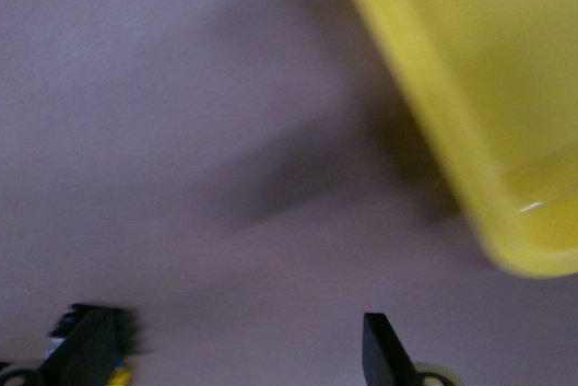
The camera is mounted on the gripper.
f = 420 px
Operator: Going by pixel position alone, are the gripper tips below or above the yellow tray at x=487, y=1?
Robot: below
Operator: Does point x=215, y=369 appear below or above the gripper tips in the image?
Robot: below
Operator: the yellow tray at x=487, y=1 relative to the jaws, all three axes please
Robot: right 109 mm, up 130 mm, forward 39 mm
